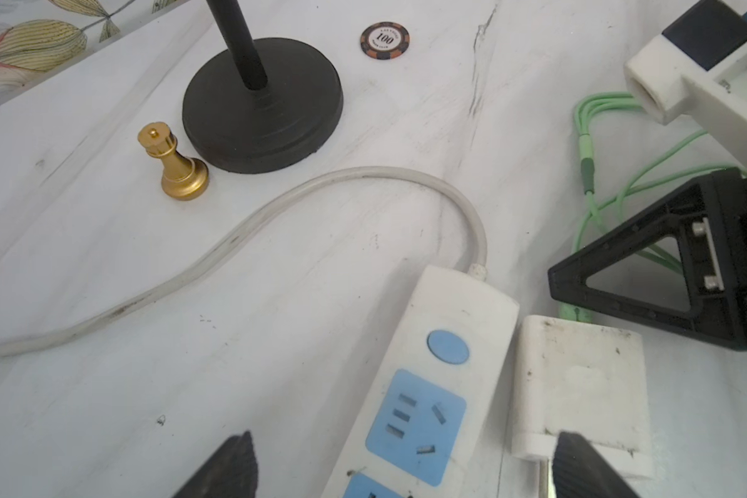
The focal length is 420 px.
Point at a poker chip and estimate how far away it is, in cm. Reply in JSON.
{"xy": [385, 39], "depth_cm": 34.1}
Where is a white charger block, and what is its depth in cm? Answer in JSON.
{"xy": [581, 365], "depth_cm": 18.8}
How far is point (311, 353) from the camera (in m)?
0.223
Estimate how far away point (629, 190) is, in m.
0.263
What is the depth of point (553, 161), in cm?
27.8
